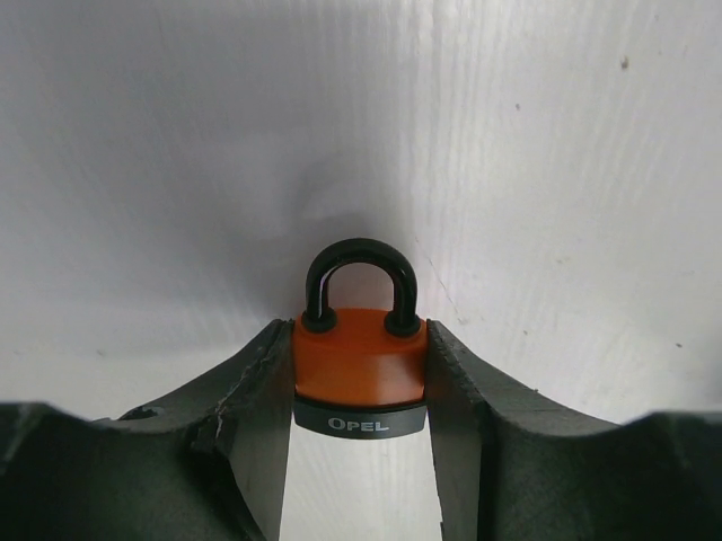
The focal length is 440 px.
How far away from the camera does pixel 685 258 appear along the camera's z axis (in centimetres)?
16.7

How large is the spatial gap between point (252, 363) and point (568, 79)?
10.8 centimetres

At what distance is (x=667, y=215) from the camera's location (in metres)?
0.152

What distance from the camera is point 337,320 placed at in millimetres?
133

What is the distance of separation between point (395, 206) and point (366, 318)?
3.5 cm

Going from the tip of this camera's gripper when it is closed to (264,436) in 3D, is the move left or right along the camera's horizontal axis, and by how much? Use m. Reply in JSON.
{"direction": "left", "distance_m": 0.022}

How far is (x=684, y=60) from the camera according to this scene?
0.117 m

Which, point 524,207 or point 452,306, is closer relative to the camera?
point 524,207

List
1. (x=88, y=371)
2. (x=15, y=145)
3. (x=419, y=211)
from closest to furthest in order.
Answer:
1. (x=15, y=145)
2. (x=419, y=211)
3. (x=88, y=371)

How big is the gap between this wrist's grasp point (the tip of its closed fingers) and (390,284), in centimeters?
1.8

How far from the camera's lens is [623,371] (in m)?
0.213

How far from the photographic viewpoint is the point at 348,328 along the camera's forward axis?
0.428ft

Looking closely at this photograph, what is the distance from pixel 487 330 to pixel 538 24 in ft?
0.359

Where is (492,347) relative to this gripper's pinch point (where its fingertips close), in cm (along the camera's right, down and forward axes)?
(5.5, 1.2, 3.5)

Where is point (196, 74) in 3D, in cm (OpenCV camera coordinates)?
(-3.8, -4.6, 10.1)

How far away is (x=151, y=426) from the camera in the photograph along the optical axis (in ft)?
0.191

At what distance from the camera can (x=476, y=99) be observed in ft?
0.377

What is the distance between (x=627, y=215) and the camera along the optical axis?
0.149 m

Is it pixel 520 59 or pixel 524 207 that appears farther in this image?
pixel 524 207

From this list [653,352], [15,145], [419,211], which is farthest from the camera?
[653,352]

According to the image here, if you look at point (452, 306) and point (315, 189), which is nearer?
point (315, 189)

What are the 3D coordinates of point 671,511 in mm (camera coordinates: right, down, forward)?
(23, 18, 33)

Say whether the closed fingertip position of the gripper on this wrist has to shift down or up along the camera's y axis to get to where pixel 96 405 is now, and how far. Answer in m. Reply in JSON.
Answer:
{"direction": "down", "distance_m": 0.033}

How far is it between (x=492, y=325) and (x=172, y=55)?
140mm

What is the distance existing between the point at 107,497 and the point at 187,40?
9.1 centimetres

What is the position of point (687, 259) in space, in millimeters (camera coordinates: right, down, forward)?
(125, -6, 168)

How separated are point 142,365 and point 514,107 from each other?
0.150 m
